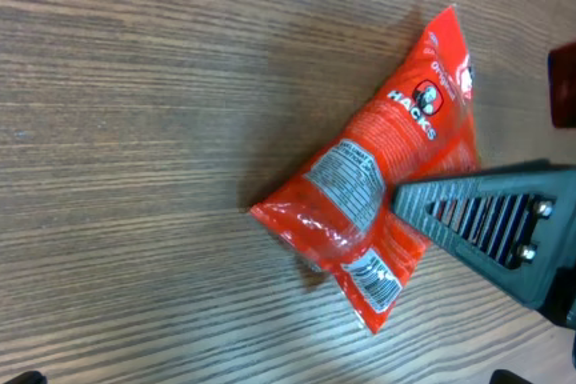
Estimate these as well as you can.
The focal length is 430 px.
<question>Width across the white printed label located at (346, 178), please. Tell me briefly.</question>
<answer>Looks like 39 millimeters.</answer>
